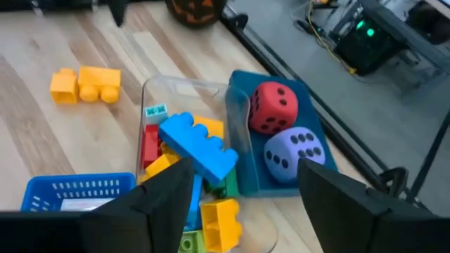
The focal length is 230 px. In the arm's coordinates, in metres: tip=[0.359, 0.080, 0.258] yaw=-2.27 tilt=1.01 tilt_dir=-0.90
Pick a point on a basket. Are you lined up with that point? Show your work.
Basket: at (49, 188)
Going straight down, the gripper lands at: (172, 246)
Gap right in the picture ~ -0.162 m
Gap up in the picture ~ 0.049 m
Picture right, in the arm's axes = (cos(yaw), sin(yaw)) = (cos(-2.27), sin(-2.27)) = (-0.644, -0.765)
Picture up, in the arm's axes = (-sin(yaw), cos(yaw)) = (0.765, -0.644)
Move = gap right * picture right + gap up * picture up = -0.162 * (-0.644, -0.765) + 0.049 * (0.765, -0.644) = (0.142, 0.092) m
New position = tip + move = (0.359, 0.080) + (0.142, 0.092) = (0.501, 0.172) m
Distance to move = sqrt(0.142**2 + 0.092**2) = 0.169 m
Lined up (within 0.02 m)? 0.169 >= 0.02, so no
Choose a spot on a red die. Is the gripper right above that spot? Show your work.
Red die: at (274, 109)
Going straight down, the gripper lands at: (172, 246)
Gap right in the picture ~ 0.149 m
Gap up in the picture ~ 0.230 m
Picture right, in the arm's axes = (cos(yaw), sin(yaw)) = (cos(-2.27), sin(-2.27)) = (-0.644, -0.765)
Picture up, in the arm's axes = (-sin(yaw), cos(yaw)) = (0.765, -0.644)
Move = gap right * picture right + gap up * picture up = 0.149 * (-0.644, -0.765) + 0.230 * (0.765, -0.644) = (0.080, -0.262) m
New position = tip + move = (0.359, 0.080) + (0.080, -0.262) = (0.439, -0.182) m
Distance to move = sqrt(0.080**2 + (-0.262)**2) = 0.274 m
Lined up (within 0.02 m)? 0.274 >= 0.02, so no
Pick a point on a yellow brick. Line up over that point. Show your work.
Yellow brick: at (214, 125)
Going straight down, the gripper lands at: (172, 246)
Gap right in the picture ~ 0.045 m
Gap up in the picture ~ 0.198 m
Picture right, in the arm's axes = (cos(yaw), sin(yaw)) = (cos(-2.27), sin(-2.27)) = (-0.644, -0.765)
Picture up, in the arm's axes = (-sin(yaw), cos(yaw)) = (0.765, -0.644)
Move = gap right * picture right + gap up * picture up = 0.045 * (-0.644, -0.765) + 0.198 * (0.765, -0.644) = (0.122, -0.162) m
New position = tip + move = (0.359, 0.080) + (0.122, -0.162) = (0.481, -0.082) m
Distance to move = sqrt(0.122**2 + (-0.162)**2) = 0.203 m
Lined up before the move (within 0.02 m)? 0.203 >= 0.02, so no
